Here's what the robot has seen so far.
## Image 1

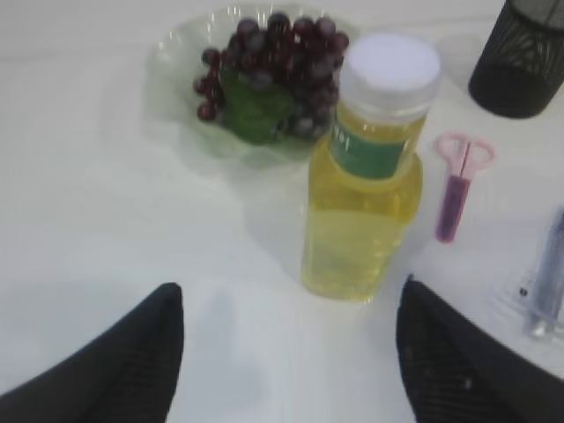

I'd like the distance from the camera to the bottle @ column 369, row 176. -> 0.209 metres
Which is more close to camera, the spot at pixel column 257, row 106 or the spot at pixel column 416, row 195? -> the spot at pixel column 416, row 195
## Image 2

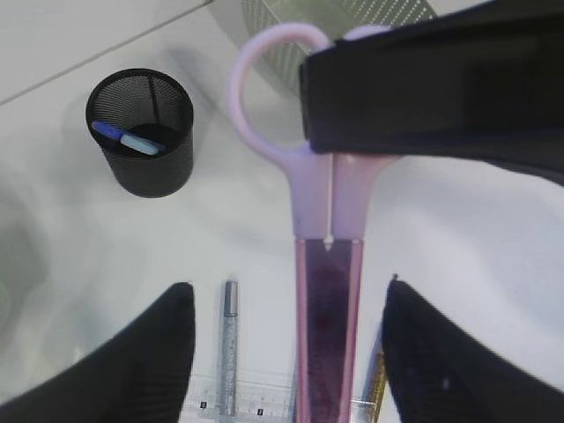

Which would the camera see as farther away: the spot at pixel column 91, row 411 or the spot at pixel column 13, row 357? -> the spot at pixel column 13, row 357
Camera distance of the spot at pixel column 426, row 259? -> 0.472 metres
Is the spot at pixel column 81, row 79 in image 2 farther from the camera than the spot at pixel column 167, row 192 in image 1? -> yep
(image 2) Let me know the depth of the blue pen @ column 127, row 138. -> 0.335 metres
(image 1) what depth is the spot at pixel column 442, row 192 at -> 0.380 metres
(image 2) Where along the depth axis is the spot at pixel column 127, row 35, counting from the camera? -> 0.489 metres
